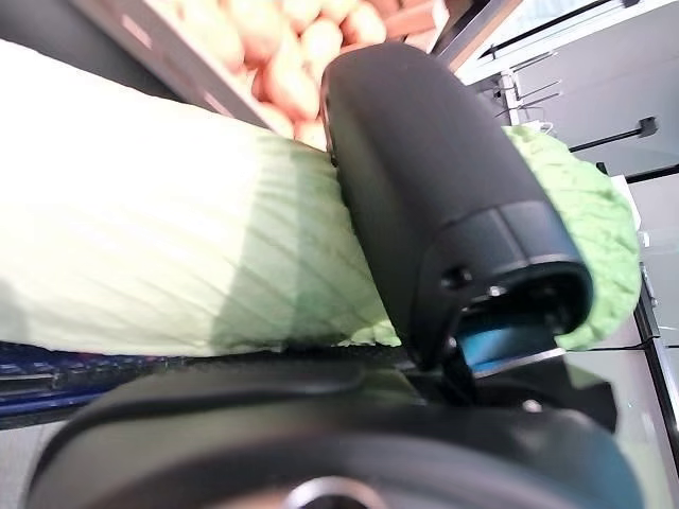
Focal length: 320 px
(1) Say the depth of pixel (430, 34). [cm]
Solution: 47.1
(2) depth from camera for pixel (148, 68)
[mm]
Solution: 355
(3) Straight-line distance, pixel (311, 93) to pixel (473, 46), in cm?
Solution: 28.0
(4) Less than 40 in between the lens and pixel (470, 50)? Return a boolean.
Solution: True
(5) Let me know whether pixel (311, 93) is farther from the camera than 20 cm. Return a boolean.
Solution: True
